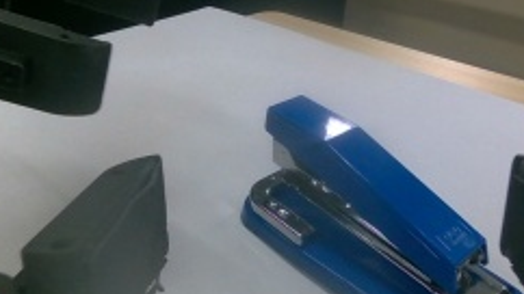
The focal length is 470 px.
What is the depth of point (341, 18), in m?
1.35
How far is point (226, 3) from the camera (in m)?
1.00
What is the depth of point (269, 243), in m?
0.22
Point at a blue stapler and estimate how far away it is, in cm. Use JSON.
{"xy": [345, 212], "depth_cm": 20.5}
